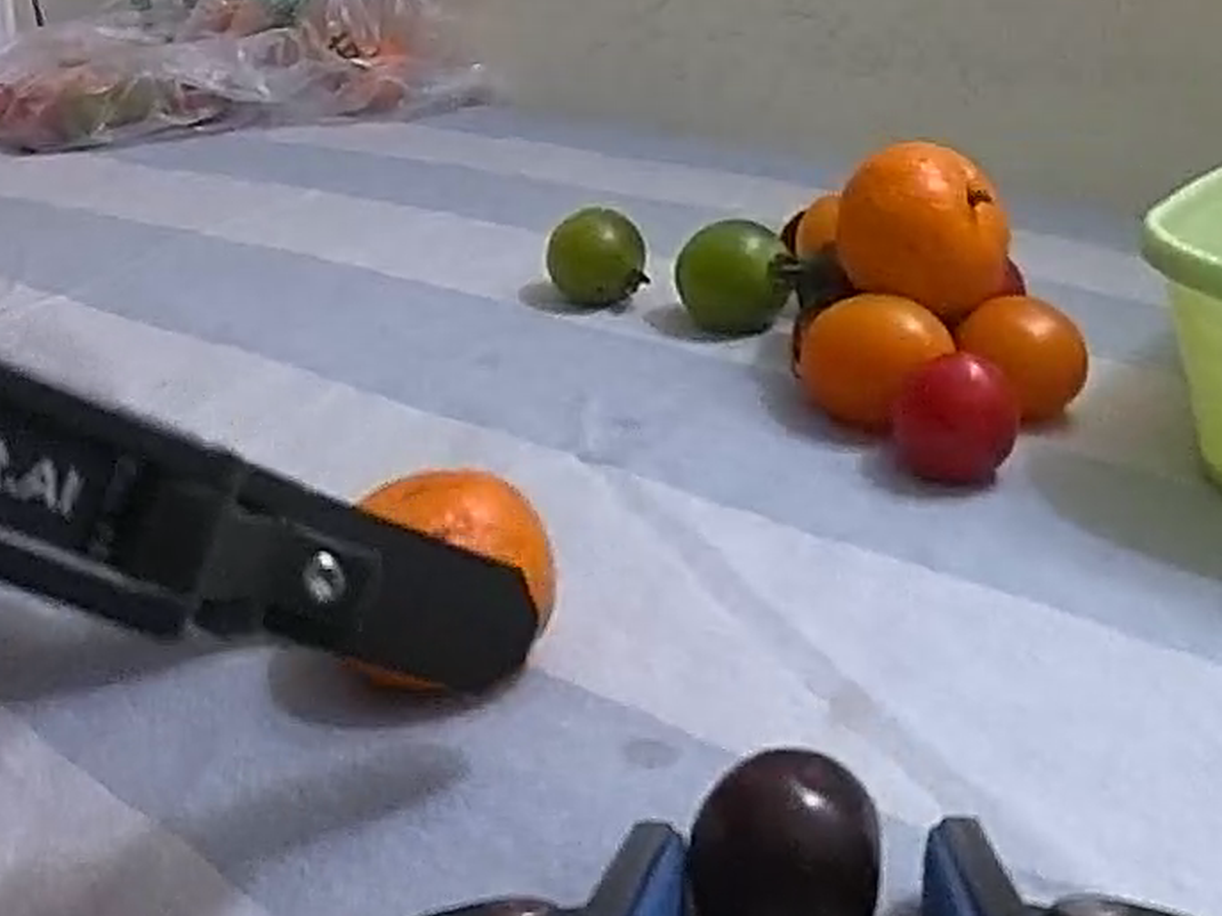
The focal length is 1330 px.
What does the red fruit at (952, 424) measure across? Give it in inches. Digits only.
1.0
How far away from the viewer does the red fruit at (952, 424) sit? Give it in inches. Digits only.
10.3
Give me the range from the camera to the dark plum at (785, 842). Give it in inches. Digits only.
5.4
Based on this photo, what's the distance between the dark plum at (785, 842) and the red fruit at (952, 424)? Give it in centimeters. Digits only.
14.1
